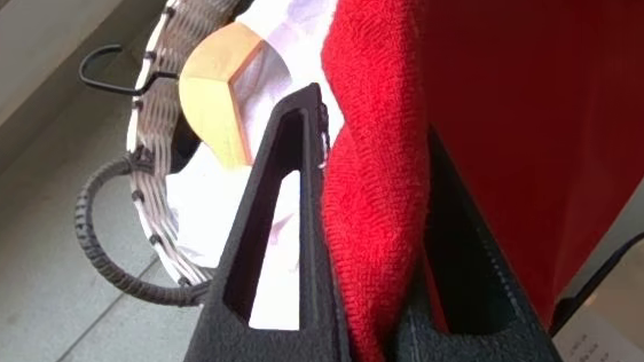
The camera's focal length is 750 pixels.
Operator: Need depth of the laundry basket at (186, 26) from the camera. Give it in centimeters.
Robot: 61.5 centimeters
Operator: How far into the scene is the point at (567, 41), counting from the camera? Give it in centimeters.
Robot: 14.2 centimeters
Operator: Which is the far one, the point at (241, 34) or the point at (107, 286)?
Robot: The point at (107, 286)
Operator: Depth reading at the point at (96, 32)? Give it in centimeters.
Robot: 91.5 centimeters
